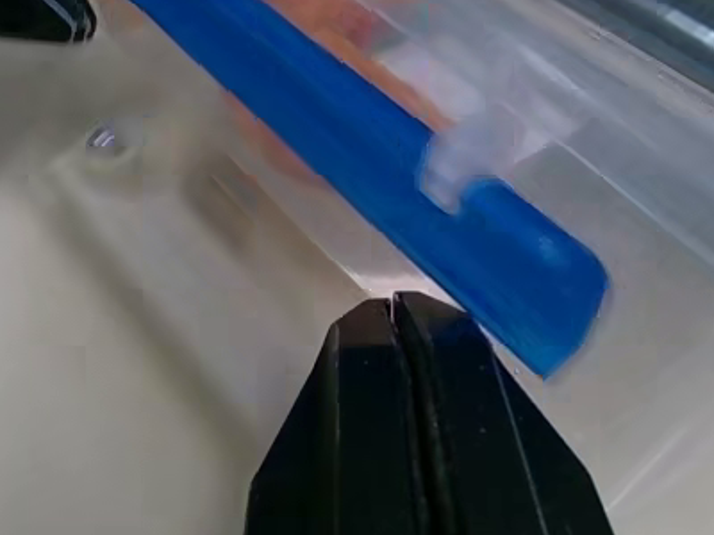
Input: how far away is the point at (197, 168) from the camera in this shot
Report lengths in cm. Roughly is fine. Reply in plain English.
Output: In this image, the depth of the point at (197, 168) is roughly 19 cm.
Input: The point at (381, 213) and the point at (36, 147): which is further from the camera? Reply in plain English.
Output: Of the two, the point at (381, 213) and the point at (36, 147), the farther is the point at (36, 147).
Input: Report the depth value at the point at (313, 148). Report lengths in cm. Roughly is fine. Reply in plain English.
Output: Looking through the camera, the point at (313, 148) is about 10 cm away.
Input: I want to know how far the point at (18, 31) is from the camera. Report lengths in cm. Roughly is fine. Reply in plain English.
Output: In camera coordinates, the point at (18, 31) has a depth of 14 cm.
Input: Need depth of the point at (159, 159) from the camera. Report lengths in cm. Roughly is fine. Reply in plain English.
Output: The point at (159, 159) is at a depth of 20 cm.
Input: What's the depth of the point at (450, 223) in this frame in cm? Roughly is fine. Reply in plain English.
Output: The range from the camera to the point at (450, 223) is 9 cm.
